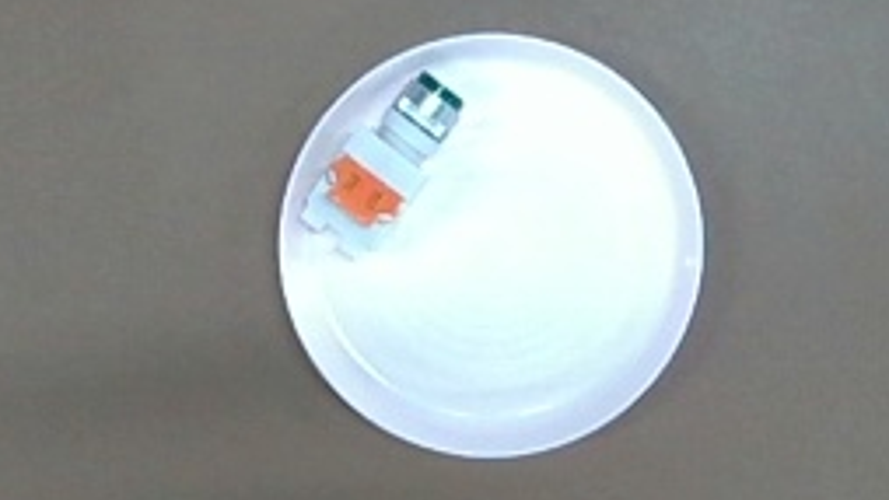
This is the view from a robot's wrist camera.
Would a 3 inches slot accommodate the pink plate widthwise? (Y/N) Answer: N
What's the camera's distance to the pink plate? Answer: 23.9 inches
